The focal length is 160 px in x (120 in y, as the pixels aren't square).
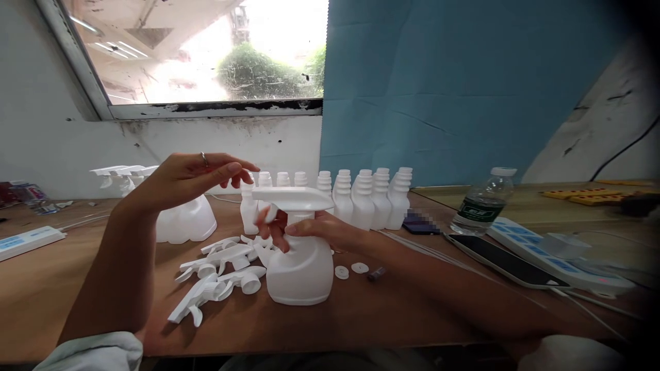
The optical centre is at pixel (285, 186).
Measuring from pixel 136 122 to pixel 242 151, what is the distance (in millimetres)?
415

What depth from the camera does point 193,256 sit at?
393 millimetres

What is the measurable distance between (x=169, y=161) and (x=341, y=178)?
348mm

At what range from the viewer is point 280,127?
62.5 cm

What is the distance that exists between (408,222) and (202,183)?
0.56m

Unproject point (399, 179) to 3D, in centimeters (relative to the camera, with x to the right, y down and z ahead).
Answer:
(28.7, -2.3, 41.1)

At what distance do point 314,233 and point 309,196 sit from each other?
4.9 centimetres

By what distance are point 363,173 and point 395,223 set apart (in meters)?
0.21

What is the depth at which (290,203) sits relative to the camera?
175 millimetres

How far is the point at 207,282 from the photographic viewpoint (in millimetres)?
290

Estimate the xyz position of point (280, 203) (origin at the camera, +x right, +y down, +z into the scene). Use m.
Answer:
(-0.005, 0.025, 0.176)

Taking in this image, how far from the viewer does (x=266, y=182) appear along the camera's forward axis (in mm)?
400

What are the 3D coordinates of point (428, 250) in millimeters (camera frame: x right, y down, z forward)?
(320, 191, 366)

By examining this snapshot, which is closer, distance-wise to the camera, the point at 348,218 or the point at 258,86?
the point at 348,218

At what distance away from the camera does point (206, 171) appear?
17.6 cm

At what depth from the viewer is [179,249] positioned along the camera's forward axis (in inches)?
16.41

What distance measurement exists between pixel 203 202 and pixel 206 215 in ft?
0.16

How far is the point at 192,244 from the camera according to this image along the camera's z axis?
1.428 ft

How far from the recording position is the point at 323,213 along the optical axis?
19.7cm
